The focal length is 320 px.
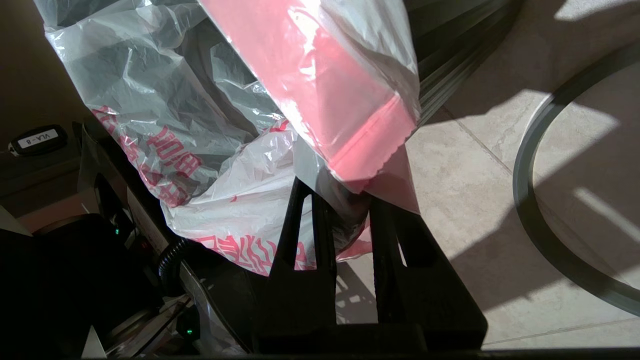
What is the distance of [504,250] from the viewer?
0.369 m

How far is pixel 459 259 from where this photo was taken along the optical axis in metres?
0.417

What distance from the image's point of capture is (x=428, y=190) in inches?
15.84

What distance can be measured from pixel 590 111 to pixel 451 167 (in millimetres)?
137

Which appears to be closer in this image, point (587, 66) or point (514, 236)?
point (587, 66)

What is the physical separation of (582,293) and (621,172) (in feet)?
0.468

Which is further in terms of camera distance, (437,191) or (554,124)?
(437,191)

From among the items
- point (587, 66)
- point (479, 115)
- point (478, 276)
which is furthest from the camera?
point (478, 276)

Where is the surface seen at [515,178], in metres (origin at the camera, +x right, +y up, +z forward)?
(0.197, 0.003, 0.323)

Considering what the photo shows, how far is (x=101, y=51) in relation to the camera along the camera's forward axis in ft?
0.655

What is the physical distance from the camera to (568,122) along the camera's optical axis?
0.272m

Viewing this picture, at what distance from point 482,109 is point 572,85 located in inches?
2.90

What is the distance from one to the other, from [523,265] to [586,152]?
0.150 m

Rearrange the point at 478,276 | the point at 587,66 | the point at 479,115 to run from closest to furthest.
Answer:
the point at 587,66
the point at 479,115
the point at 478,276

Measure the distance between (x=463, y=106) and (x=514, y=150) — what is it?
0.065m

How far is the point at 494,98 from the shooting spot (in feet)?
1.001

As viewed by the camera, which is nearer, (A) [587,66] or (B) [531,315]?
(A) [587,66]

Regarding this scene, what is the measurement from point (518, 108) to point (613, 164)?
8.6 centimetres

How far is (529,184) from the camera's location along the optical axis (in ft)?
1.037

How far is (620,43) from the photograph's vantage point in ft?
0.752

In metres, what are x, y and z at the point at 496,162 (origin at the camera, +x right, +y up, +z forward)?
(0.181, 0.020, 0.330)

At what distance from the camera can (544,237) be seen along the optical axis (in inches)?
12.75

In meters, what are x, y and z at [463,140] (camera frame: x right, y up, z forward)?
(0.154, 0.044, 0.345)
